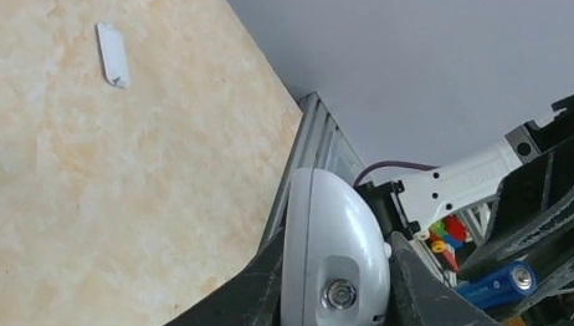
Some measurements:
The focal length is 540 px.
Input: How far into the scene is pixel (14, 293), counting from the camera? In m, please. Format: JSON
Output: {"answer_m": 0.353}
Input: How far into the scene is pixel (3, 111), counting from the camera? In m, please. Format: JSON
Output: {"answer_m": 0.396}
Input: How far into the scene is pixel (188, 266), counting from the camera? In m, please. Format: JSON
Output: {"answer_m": 0.494}
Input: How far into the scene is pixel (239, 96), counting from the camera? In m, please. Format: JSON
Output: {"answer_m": 0.681}
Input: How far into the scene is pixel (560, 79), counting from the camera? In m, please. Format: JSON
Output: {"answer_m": 0.778}
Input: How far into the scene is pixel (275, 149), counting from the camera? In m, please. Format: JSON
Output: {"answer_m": 0.711}
